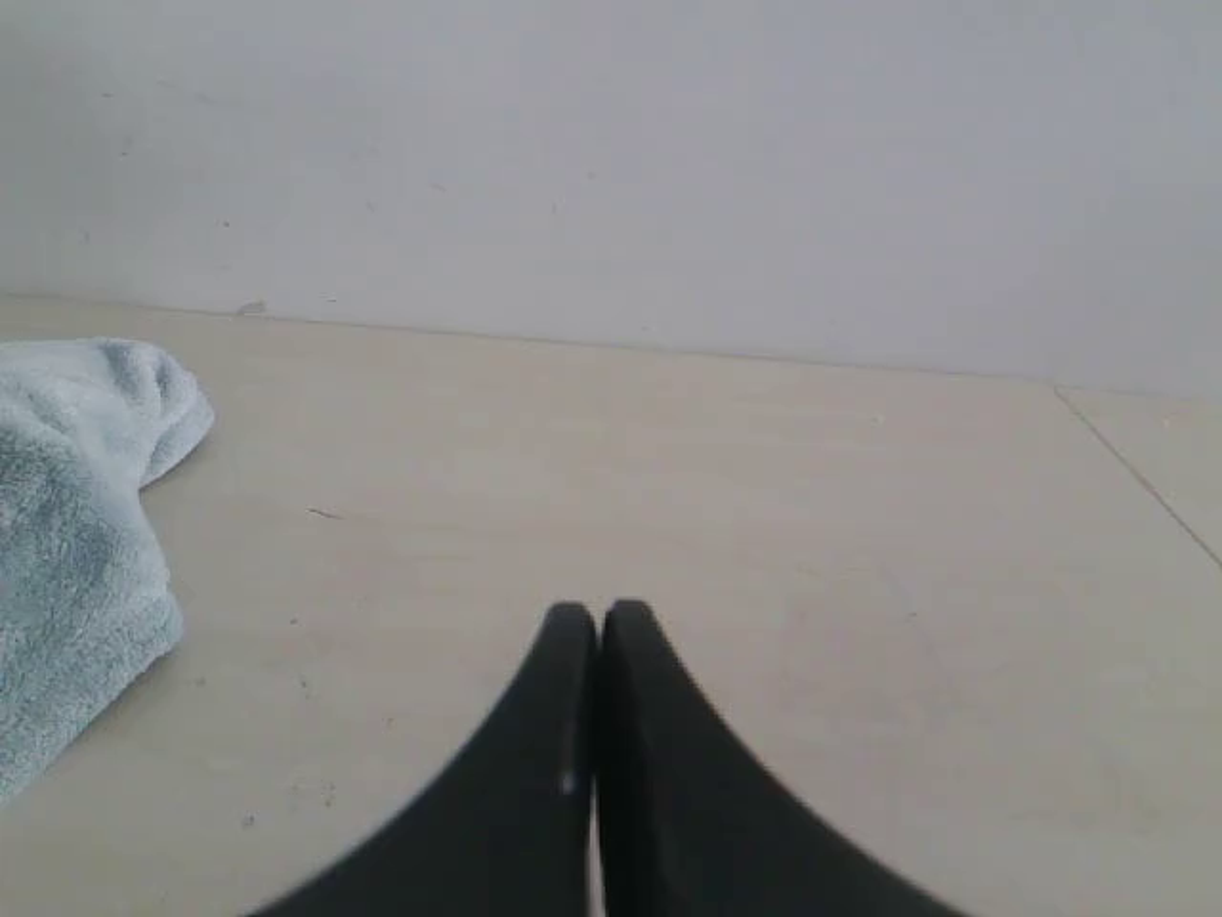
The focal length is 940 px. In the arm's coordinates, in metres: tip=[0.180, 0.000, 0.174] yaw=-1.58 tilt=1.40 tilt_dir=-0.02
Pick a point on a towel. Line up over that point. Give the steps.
Towel: pixel (75, 533)
Where the gripper would land: below the picture
Error right in the picture ≈ -0.202 m
Error up in the picture ≈ 0.222 m
Picture right, in the arm's axes = (cos(yaw), sin(yaw)) = (cos(-1.58), sin(-1.58)) = (-0.009, -1.000)
Picture up, in the arm's axes = (-sin(yaw), cos(yaw)) = (1.000, -0.009)
Move = error right * picture right + error up * picture up = -0.202 * (-0.009, -1.000) + 0.222 * (1.000, -0.009) = (0.224, 0.200) m
Target = tip + move = (0.180, 0.000) + (0.224, 0.200) = (0.404, 0.200) m
Distance to move = sqrt(0.224^2 + 0.200^2) = 0.300 m
Already lined up (within 0.02 m)? 0.300 >= 0.02, so no
